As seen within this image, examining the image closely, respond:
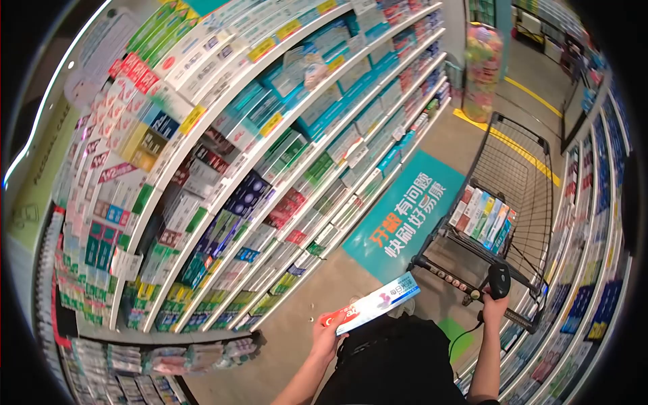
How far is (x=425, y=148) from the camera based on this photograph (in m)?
1.517

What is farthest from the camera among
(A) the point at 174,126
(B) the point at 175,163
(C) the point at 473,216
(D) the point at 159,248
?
(C) the point at 473,216

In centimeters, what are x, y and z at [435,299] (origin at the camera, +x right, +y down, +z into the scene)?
(77.8, 65.6, 116.6)

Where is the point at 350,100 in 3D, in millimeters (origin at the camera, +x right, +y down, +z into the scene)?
(123, -454, 827)

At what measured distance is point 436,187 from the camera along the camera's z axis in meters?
1.427

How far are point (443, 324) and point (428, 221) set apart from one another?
2.509ft

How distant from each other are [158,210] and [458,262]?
5.795 ft

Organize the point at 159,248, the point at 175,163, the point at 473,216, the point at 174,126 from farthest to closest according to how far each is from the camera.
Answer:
1. the point at 473,216
2. the point at 159,248
3. the point at 175,163
4. the point at 174,126

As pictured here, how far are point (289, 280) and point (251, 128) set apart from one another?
109.6cm

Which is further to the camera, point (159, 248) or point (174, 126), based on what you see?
point (159, 248)

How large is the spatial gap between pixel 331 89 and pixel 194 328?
155.9 cm

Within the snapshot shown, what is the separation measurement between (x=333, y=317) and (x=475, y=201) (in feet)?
2.808

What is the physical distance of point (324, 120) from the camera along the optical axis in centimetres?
82.1

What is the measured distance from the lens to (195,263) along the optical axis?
2.705ft

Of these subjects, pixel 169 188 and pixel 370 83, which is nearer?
pixel 169 188

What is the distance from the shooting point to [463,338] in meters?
0.707

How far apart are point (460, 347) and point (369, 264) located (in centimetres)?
89.7

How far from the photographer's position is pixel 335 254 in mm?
1537

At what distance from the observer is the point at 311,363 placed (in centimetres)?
34.7

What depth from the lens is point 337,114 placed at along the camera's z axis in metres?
0.833

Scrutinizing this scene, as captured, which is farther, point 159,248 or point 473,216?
point 473,216

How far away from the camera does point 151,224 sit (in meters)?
0.658

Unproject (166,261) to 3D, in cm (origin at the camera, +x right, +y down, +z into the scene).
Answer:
(-60.6, 22.4, 61.4)
